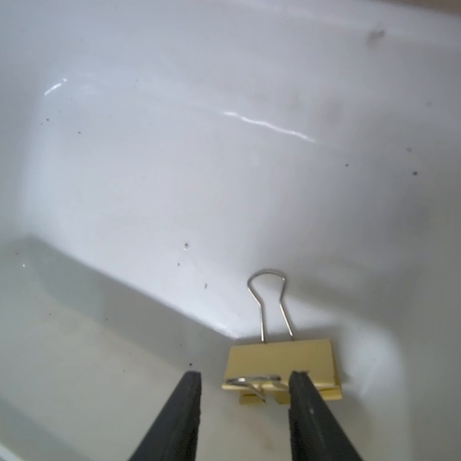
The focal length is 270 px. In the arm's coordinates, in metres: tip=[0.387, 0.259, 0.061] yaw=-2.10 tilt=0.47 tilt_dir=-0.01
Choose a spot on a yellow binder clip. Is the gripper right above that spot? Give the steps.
Yellow binder clip: pixel (261, 366)
Spot straight below the gripper: (266, 343)
Error right in the image ≈ -0.001 m
Error up in the image ≈ -0.008 m
Image right, in the arm's axes = (cos(yaw), sin(yaw)) = (cos(-2.10), sin(-2.10)) = (-0.505, -0.863)
Image up, in the arm's axes = (-sin(yaw), cos(yaw)) = (0.863, -0.505)
Move = error right × image right + error up × image up = -0.001 × (-0.505, -0.863) + (-0.008) × (0.863, -0.505) = (-0.006, 0.005) m
New position = tip + move = (0.387, 0.259) + (-0.006, 0.005) = (0.381, 0.264) m
Length of the move = √((-0.006)² + 0.005²) = 0.008 m
Lined up (within 0.02 m)? 0.008 < 0.02, so yes
